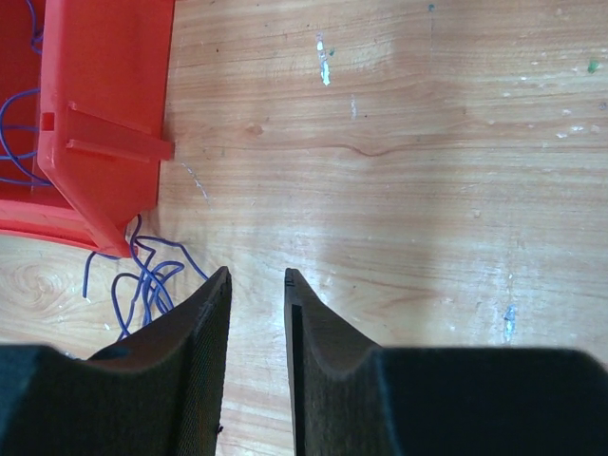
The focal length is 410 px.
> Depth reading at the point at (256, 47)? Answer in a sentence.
The camera is 0.206 metres from the point at (256, 47).
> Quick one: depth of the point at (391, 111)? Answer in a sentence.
Its depth is about 0.186 metres.
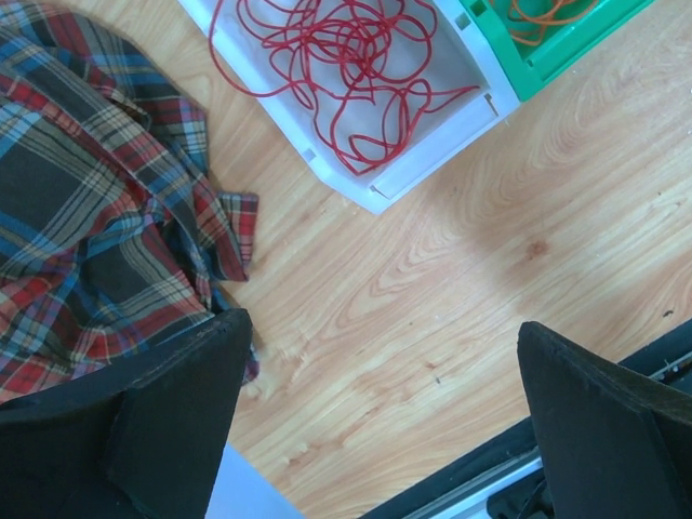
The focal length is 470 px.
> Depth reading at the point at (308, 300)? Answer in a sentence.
The camera is 0.401 metres from the point at (308, 300).
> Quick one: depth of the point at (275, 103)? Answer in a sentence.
Its depth is about 0.277 metres.
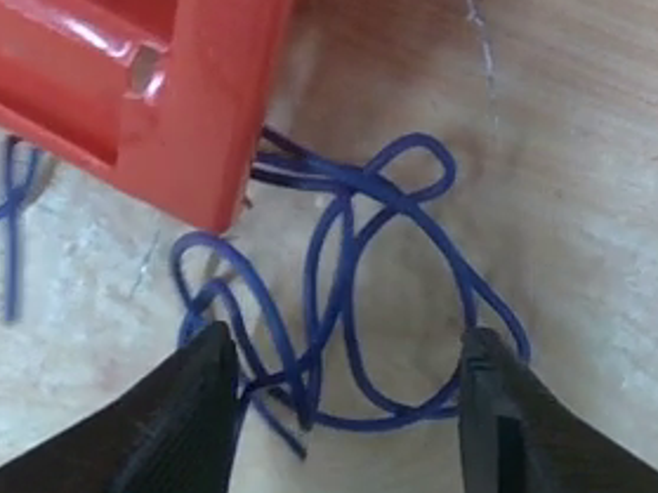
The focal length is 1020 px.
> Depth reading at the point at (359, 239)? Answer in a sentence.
The camera is 0.158 metres from the point at (359, 239).
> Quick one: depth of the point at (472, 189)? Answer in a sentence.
Its depth is about 0.155 metres.
